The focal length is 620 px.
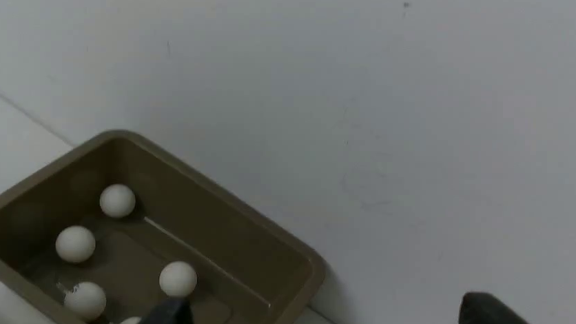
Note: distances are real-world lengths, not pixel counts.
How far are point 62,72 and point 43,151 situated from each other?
11.3 cm

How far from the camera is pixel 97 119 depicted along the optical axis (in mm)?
772

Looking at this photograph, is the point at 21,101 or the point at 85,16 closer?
the point at 85,16

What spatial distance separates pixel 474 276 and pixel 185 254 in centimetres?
33.7

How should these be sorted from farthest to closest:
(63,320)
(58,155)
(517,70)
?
(58,155)
(63,320)
(517,70)

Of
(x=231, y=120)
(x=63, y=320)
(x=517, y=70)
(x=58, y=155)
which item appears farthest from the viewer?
(x=58, y=155)

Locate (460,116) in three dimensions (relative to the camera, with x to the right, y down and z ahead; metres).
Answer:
(0.139, -0.036, 0.502)

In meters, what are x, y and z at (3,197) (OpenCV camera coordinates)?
(-0.283, 0.036, 0.634)

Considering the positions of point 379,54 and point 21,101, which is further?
point 21,101

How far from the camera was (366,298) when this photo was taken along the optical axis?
0.676 metres

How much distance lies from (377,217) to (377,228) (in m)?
0.014

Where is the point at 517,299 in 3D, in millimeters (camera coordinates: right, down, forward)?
(211, 126, 566)

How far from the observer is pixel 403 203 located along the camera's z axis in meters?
0.579

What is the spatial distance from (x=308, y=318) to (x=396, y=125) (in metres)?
0.291

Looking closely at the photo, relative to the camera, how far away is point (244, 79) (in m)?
0.607

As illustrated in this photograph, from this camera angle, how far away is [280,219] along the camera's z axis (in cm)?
68.5

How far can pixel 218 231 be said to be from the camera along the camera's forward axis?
71.3 cm

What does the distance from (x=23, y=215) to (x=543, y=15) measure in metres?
0.525

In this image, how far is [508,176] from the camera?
506 mm

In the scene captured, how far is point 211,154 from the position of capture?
69.3cm

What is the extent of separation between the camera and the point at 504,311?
0.105 metres

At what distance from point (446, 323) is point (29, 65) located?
579mm

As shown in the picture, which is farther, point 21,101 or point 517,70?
point 21,101
